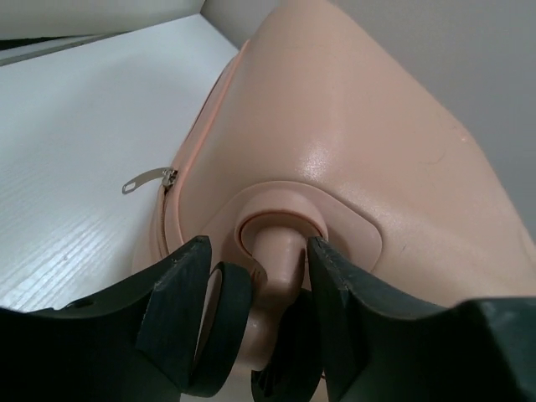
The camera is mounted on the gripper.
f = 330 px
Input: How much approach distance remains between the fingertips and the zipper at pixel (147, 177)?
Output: about 17.6 cm
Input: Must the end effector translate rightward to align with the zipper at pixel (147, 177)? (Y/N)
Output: N
